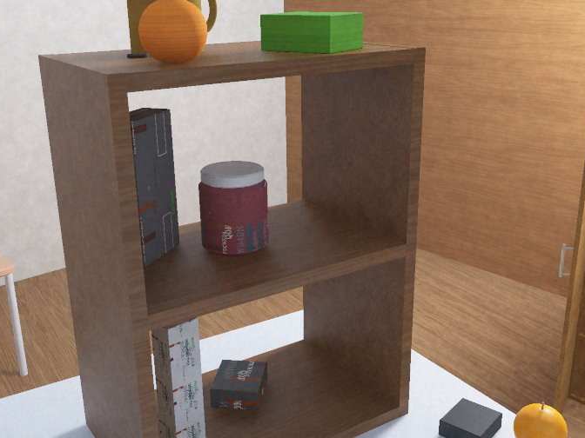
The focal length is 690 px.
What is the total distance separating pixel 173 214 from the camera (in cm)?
87.5

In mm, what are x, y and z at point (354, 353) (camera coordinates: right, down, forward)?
(93, 202, 1035)

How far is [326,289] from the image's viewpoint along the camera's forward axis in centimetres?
106.8

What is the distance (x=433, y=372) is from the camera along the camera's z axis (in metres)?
1.085

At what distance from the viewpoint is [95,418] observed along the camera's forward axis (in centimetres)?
91.3

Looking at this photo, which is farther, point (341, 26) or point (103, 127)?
point (341, 26)

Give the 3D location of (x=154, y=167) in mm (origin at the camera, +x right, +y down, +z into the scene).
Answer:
(-165, -62, 821)

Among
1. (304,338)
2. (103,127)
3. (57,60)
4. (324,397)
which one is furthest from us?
(304,338)

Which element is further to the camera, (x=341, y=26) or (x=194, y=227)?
(x=194, y=227)

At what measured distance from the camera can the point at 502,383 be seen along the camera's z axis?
259.6 cm

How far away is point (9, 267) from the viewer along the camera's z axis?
2544 mm

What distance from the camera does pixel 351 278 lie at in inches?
39.58

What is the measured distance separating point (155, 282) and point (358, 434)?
36.3cm

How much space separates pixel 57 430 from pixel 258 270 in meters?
0.396

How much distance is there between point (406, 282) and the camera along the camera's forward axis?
907 millimetres

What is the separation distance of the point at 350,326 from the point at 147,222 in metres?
0.370

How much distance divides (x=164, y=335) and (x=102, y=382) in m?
0.109
